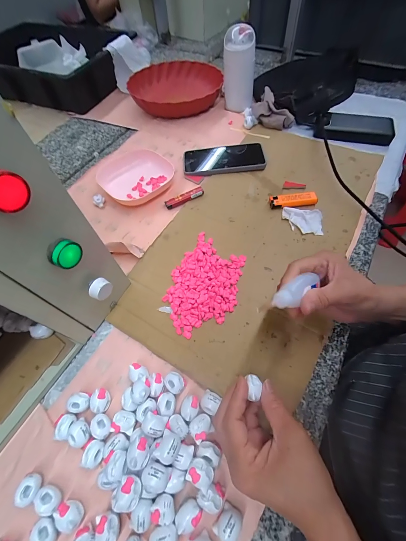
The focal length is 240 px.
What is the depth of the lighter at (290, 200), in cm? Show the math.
Edge pixels: (269, 203), (317, 197)
Real size: about 8.5 cm
Size in pixels = sqrt((317 - 269)^2 + (203 - 197)^2) = 48 px
Depth = focal length * real size / size in pixels = 240 * 8.5 / 48 = 42.5 cm
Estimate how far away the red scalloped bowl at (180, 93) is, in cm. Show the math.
Edge pixels: (127, 87), (221, 87)
Real size: about 24.1 cm
Size in pixels = 221 - 127 = 94 px
Depth = focal length * real size / size in pixels = 240 * 24.1 / 94 = 61.5 cm
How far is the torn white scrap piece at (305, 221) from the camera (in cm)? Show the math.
Edge pixels: (282, 218), (322, 221)
Real size: about 6.7 cm
Size in pixels = sqrt((322 - 282)^2 + (221 - 218)^2) = 40 px
Depth = focal length * real size / size in pixels = 240 * 6.7 / 40 = 40.2 cm
